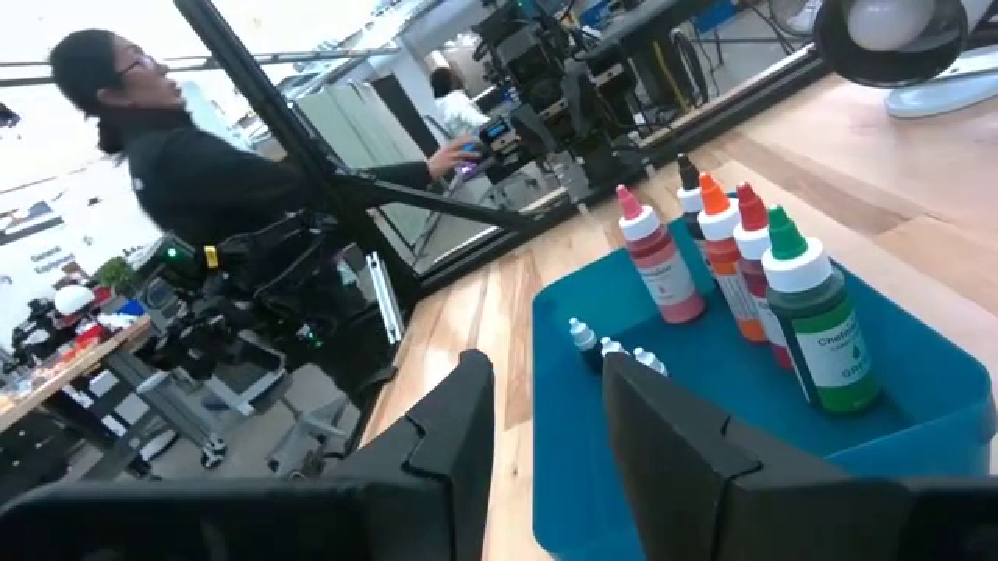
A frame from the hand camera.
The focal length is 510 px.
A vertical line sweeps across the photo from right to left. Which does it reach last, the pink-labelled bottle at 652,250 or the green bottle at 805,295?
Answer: the pink-labelled bottle
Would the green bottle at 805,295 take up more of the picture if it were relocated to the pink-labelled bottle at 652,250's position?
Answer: no
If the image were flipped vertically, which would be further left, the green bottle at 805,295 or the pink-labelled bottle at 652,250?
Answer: the pink-labelled bottle
